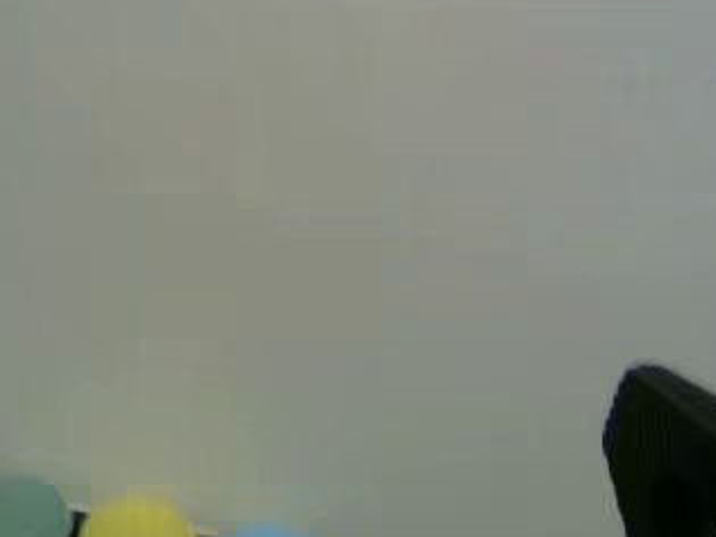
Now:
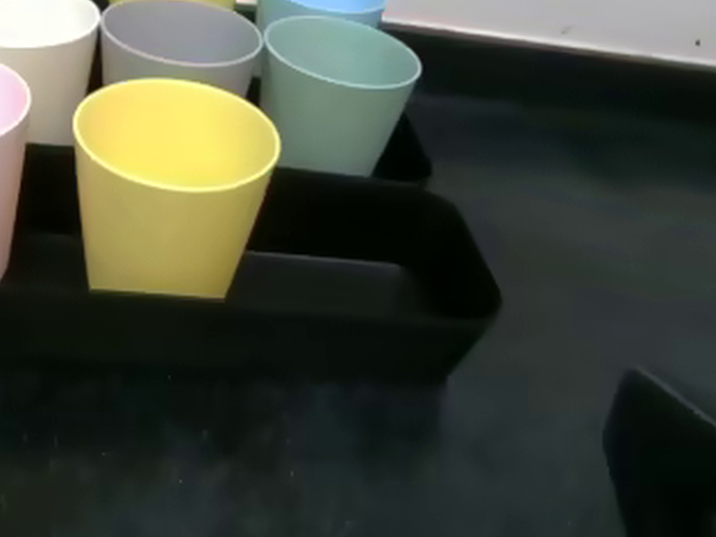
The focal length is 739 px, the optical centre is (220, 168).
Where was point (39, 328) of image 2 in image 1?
out of view
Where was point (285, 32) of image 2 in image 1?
out of view
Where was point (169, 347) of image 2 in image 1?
out of view
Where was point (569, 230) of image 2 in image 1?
out of view
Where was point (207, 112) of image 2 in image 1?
out of view
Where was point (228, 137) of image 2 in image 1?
out of view
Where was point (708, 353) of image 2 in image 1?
out of view
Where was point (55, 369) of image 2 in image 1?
out of view
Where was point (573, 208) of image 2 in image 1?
out of view
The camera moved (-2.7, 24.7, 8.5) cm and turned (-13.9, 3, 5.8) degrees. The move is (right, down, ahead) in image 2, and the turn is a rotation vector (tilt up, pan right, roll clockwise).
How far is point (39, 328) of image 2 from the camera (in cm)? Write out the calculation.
Match in image 1: out of view, so can't triangulate
Depth ~ 26.6 cm
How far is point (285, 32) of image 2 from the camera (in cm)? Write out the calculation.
Match in image 1: out of view, so can't triangulate
Depth ~ 38.7 cm
